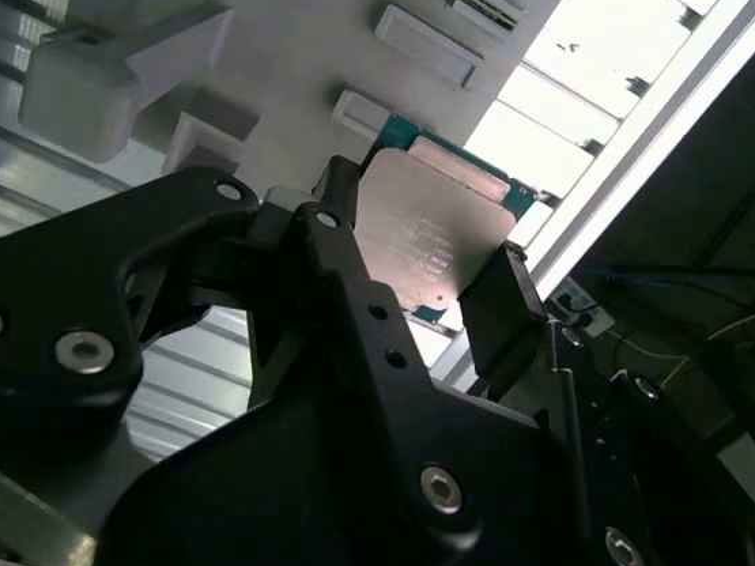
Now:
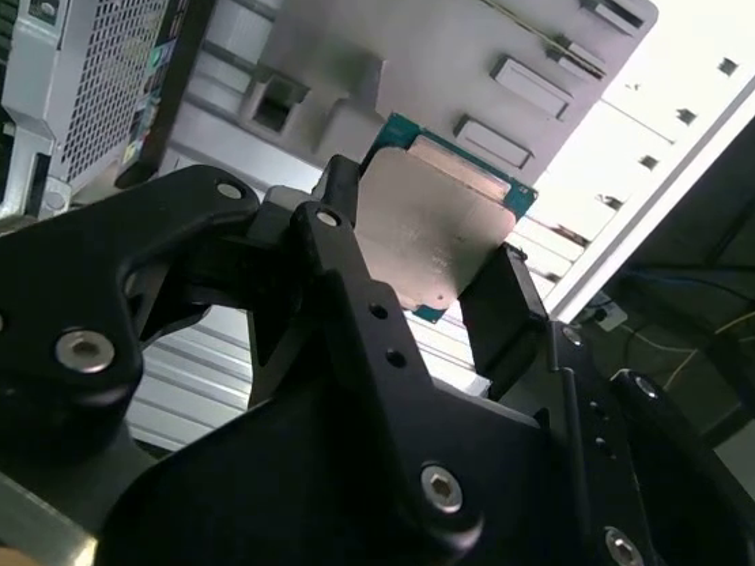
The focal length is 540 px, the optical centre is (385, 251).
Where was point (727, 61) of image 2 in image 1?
[690, 12]
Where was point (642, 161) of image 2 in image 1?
[586, 146]
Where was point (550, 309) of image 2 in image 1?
hidden
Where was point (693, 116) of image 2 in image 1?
[646, 86]
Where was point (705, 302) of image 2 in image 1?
[696, 307]
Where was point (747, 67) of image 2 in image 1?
[715, 19]
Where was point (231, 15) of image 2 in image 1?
out of view
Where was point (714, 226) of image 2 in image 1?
[706, 226]
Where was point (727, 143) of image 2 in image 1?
[692, 122]
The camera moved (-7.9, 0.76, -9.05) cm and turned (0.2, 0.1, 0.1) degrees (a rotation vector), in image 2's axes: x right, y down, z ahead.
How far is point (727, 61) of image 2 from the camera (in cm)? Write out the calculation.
In image 1: (690, 12)
Lens distortion: small
Corrected for the turn = (690, 12) rotated by (-0.2, -0.1, -0.1) degrees = (688, 14)
Disparity in y = 14 − 61 = -47 px
Pixels from centre = 14 − 251 = -237 px
Depth = (focal length × move down − pixels from centre × move ahead) / disparity = (540 × 0.76 − (-237) × (-9.05)) / (-47) = (410.4 − 2144.85) / (-47) = -1734.45 / (-47) = 36.9 cm
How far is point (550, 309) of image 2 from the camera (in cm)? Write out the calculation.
In image 1: hidden, so can't triangulate
Depth ≈ 47.5 cm
